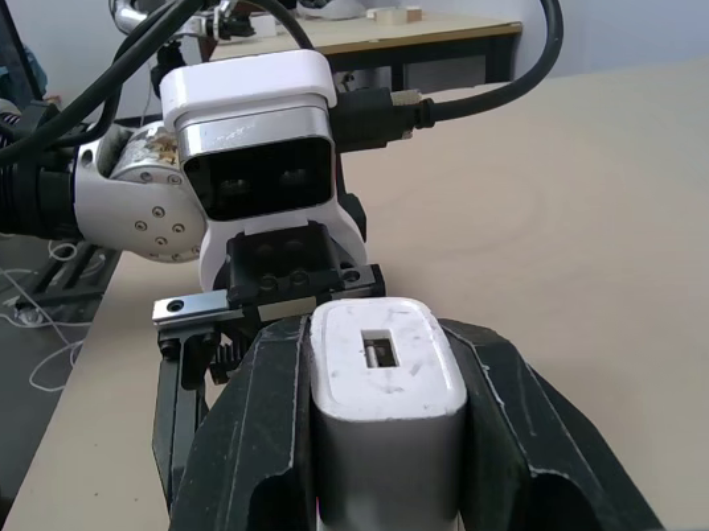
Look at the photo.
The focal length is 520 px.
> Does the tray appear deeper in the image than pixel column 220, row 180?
I can't see the tray here.
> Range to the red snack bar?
This photo doesn't show any red snack bar.
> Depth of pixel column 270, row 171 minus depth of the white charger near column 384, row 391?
By about 3.1 inches.
